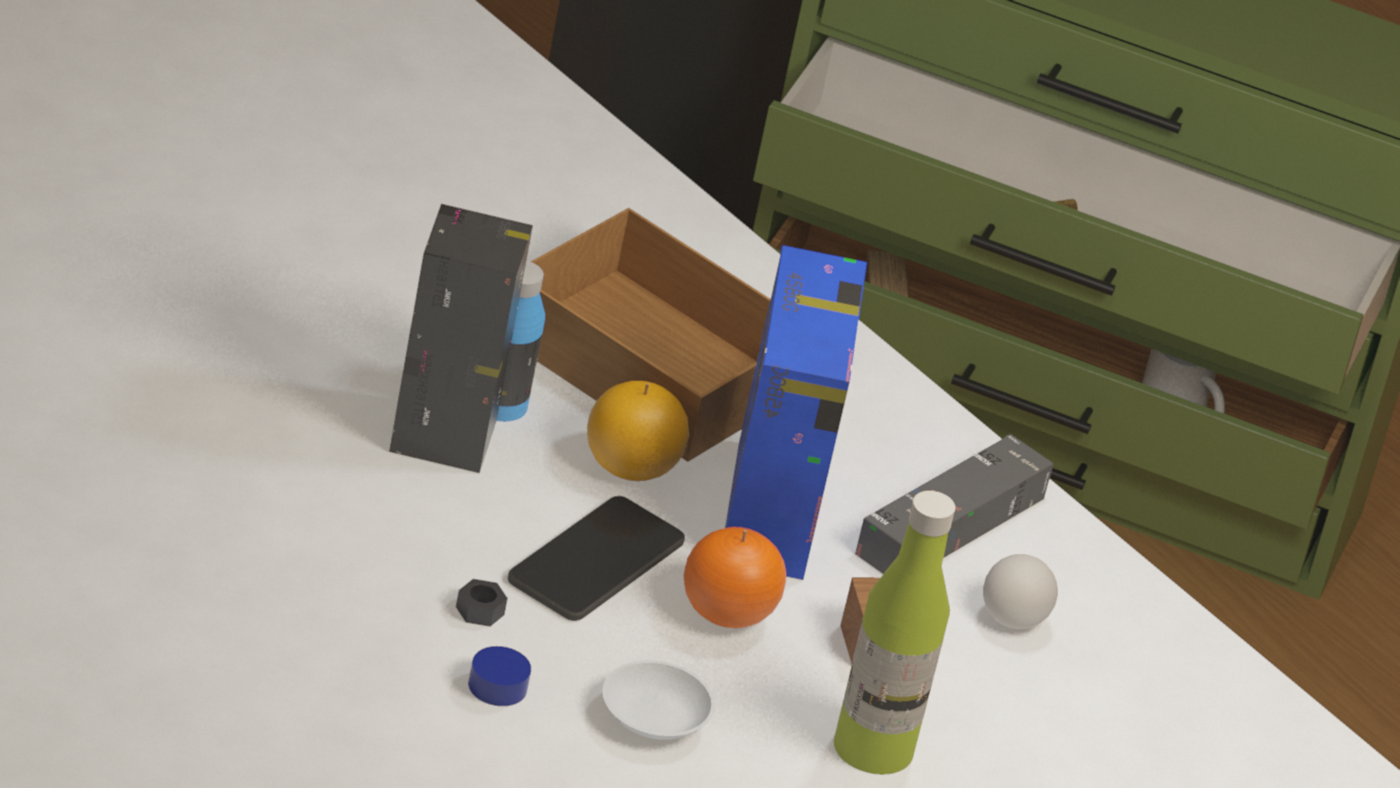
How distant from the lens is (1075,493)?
5782 mm

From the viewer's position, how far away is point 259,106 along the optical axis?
15.285 ft

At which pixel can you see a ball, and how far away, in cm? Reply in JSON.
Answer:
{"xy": [1020, 591], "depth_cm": 424.9}

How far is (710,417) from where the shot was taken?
437.1 centimetres

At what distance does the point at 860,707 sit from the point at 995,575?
8.46 inches

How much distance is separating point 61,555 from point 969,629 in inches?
26.96

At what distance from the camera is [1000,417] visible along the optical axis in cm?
576.6

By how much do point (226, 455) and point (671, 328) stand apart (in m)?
0.412

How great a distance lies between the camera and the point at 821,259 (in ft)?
14.068

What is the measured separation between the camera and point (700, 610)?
4.206 m

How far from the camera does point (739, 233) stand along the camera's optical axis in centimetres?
463.1

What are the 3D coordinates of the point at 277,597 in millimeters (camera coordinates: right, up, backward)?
(-311, -150, -4169)

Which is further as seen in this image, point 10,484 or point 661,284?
point 661,284

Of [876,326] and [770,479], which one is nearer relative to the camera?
[770,479]

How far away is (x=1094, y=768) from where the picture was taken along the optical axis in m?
4.173

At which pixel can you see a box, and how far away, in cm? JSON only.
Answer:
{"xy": [975, 495], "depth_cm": 434.6}

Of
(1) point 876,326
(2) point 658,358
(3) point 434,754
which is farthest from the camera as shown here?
(1) point 876,326

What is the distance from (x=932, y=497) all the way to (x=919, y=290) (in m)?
1.831

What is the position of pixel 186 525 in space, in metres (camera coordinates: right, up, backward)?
(-0.382, -0.098, -4.217)
